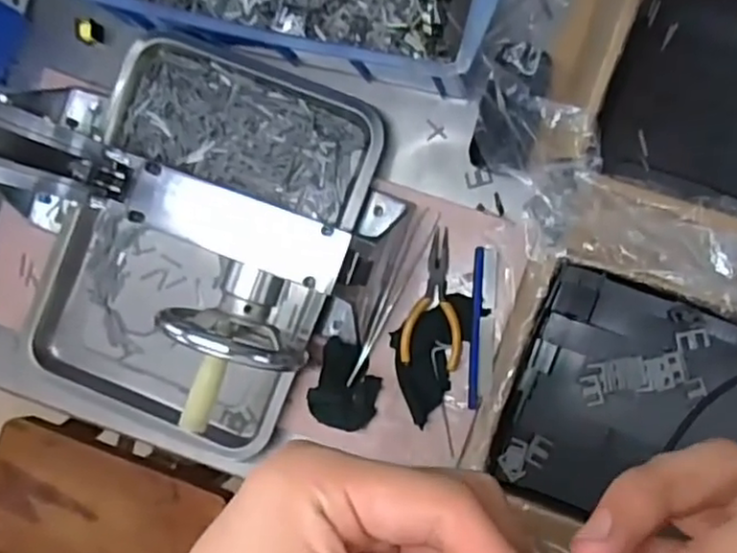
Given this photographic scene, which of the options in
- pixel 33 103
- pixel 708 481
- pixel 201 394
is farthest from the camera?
pixel 33 103

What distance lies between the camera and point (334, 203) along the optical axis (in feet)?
2.071

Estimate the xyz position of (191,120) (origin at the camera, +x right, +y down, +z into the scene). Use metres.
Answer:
(-0.156, -0.141, 0.661)

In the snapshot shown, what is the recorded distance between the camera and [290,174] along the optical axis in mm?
639

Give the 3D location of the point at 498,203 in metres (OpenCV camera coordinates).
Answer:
(0.122, -0.066, 0.607)

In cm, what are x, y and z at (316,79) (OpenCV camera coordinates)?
(-4.1, -17.7, 63.6)

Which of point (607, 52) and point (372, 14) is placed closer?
point (607, 52)

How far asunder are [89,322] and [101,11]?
0.296m

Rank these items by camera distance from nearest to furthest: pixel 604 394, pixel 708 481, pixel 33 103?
pixel 708 481 < pixel 604 394 < pixel 33 103

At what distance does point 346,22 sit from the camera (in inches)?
23.78

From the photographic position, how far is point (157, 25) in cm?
68.1

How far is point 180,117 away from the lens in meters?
0.662

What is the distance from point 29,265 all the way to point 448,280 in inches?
16.15

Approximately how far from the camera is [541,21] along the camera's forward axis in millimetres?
594

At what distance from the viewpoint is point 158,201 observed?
0.492 meters

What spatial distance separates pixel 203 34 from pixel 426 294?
0.301 m

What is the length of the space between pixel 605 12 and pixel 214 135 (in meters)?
0.364

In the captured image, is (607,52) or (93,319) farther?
(93,319)

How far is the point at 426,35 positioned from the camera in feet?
1.935

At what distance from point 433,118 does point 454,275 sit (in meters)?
0.149

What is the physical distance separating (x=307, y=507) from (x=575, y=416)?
0.398 m

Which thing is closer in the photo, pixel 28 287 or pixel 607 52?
pixel 607 52

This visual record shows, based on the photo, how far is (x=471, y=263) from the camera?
59.5cm
